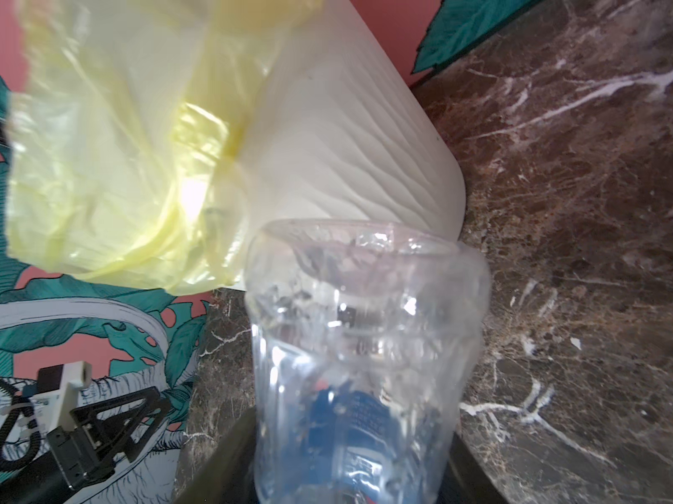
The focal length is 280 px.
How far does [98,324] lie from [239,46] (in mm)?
736

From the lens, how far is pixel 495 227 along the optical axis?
269 mm

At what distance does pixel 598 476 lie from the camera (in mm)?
178

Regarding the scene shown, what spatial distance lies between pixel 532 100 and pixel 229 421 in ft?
2.044

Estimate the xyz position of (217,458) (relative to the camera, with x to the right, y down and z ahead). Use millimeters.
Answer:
(-30, 48, 70)

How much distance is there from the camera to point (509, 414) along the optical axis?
0.725 feet

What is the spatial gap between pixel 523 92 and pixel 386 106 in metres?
0.188

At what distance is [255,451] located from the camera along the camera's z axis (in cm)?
7.7

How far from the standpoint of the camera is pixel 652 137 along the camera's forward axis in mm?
206

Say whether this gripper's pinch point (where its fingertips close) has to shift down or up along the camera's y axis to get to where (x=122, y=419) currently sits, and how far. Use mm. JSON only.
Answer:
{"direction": "down", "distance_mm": 129}

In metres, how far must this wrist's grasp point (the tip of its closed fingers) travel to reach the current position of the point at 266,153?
0.113

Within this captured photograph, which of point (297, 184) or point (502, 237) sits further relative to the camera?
point (502, 237)

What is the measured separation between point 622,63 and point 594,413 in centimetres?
25.6

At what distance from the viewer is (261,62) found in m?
0.114

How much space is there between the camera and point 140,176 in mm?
117

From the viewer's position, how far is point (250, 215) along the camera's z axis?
13.7cm

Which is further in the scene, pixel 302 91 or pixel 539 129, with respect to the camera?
pixel 539 129

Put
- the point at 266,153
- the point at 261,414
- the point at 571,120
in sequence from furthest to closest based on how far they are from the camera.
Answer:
the point at 571,120 → the point at 266,153 → the point at 261,414

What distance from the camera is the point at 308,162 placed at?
15.7 centimetres

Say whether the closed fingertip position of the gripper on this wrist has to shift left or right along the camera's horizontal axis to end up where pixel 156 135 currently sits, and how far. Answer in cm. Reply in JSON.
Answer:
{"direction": "left", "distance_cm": 7.0}

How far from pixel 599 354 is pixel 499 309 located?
0.069 metres

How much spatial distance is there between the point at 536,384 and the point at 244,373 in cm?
46.0

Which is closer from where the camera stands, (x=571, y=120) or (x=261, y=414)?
(x=261, y=414)

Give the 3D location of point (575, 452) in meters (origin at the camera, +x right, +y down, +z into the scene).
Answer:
(0.164, 0.128, 0.189)

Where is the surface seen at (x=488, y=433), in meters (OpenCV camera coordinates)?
(0.125, 0.139, 0.228)

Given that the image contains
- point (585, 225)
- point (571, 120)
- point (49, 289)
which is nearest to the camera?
point (585, 225)

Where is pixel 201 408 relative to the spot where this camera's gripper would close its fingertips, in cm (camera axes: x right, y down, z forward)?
(-29.2, 26.3, 51.0)
